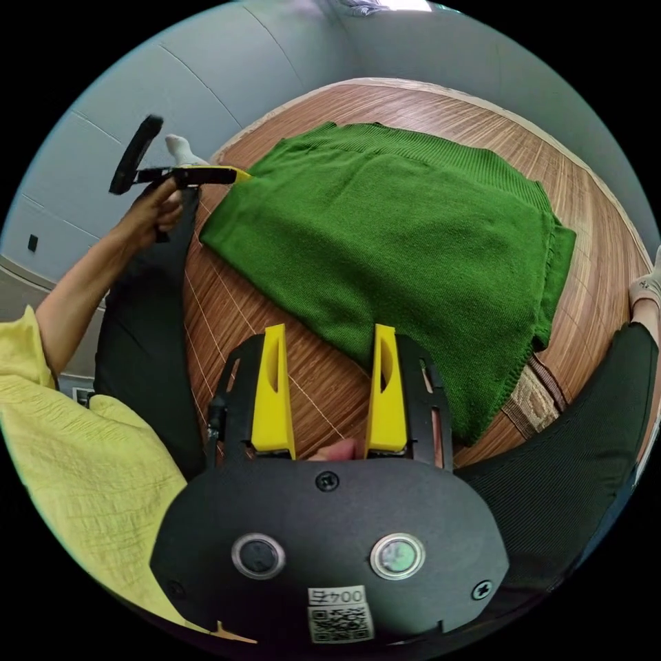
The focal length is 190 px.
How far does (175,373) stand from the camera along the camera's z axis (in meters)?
0.25

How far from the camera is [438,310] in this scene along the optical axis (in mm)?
142

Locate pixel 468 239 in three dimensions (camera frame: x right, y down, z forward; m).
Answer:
(0.133, -0.090, 0.141)

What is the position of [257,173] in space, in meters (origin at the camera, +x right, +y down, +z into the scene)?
(-0.133, -0.306, 0.277)

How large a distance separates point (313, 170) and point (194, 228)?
0.34 meters

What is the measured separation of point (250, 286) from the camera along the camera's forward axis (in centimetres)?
23.6

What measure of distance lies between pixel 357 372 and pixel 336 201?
18.9 cm

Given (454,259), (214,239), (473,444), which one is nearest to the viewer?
(473,444)

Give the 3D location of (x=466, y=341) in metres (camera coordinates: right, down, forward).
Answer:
(0.112, 0.006, 0.132)

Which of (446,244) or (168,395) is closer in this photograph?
(446,244)

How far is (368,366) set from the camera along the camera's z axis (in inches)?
6.18

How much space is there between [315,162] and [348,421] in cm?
34.8

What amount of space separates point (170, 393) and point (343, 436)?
265 millimetres

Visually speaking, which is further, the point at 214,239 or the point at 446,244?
the point at 214,239

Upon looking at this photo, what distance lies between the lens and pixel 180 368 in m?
0.27

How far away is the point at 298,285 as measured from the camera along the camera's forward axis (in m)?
0.19

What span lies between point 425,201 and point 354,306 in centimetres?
14.0

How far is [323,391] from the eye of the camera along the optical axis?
0.601 feet

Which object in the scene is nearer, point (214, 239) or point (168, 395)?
point (168, 395)

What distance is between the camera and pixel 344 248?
17.0cm

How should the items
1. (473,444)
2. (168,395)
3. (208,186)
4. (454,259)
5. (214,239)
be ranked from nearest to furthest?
1. (473,444)
2. (454,259)
3. (168,395)
4. (214,239)
5. (208,186)

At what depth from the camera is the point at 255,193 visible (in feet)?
0.82

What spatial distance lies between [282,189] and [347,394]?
0.926ft
